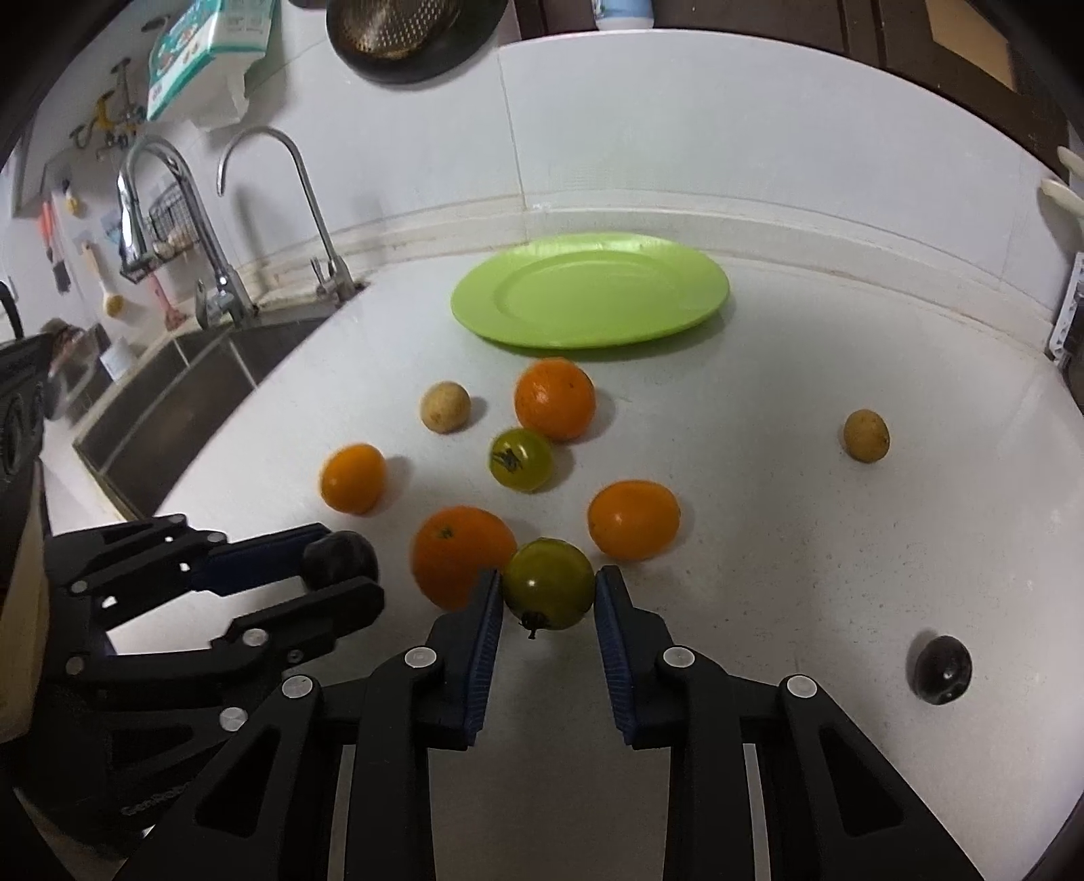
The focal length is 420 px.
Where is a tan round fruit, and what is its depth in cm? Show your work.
Position in the image: (444, 405)
Endpoints: (445, 381), (445, 434)
Apparent size = 434 − 381 = 53 px
Actual size ≈ 2.9 cm
Depth = focal length × actual size / apparent size = 420 × 2.9 / 53 = 23.0 cm
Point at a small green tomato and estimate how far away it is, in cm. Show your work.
Position in the image: (521, 459)
Endpoints: (490, 447), (553, 472)
Apparent size = √((553 − 490)² + (472 − 447)²) = 68 px
Actual size ≈ 3.0 cm
Depth = focal length × actual size / apparent size = 420 × 3.0 / 68 = 18.5 cm
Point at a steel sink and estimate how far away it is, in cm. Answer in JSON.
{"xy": [197, 380], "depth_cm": 41.9}
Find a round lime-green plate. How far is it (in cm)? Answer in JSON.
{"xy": [590, 292], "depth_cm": 31.2}
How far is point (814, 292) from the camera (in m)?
0.298
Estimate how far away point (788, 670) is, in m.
0.120
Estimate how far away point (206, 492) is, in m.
0.229
